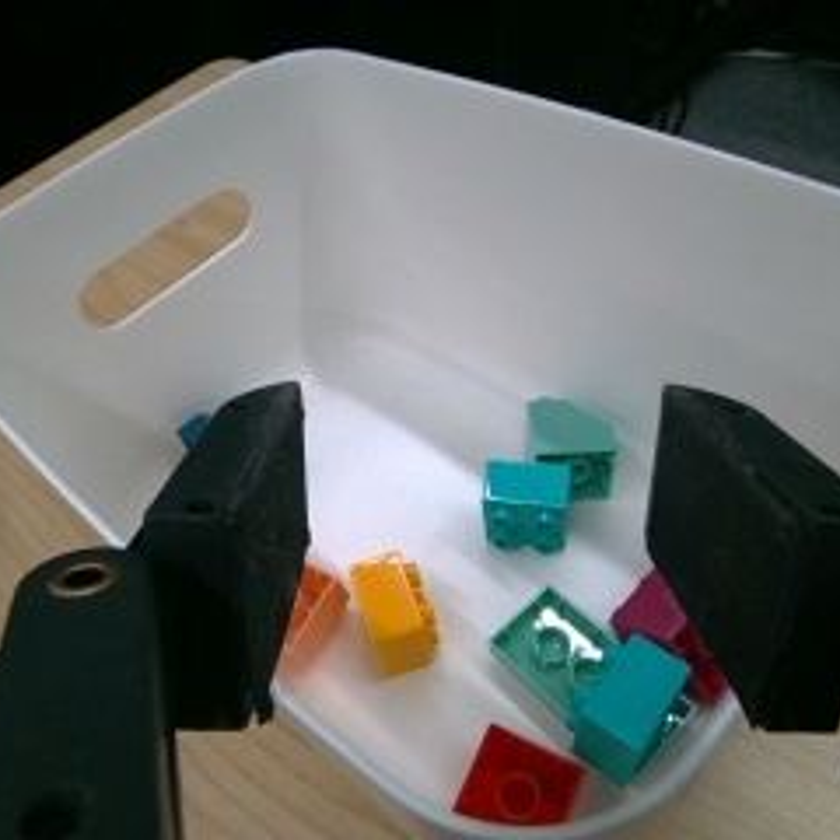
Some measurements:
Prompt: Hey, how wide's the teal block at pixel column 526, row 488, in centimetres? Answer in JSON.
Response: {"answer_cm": 3.0}

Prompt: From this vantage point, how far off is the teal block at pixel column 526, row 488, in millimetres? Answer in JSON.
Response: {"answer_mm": 281}

